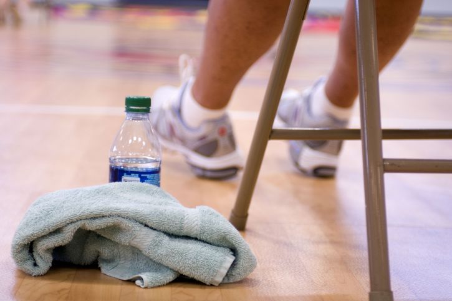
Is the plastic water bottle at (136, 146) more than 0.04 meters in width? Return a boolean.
True
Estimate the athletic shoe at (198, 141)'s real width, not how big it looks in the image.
0.10 meters
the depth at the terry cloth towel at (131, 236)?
1.06 meters
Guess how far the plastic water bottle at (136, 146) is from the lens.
1.29 meters
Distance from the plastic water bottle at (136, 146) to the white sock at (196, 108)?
0.21 meters
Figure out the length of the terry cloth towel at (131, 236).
0.26 meters
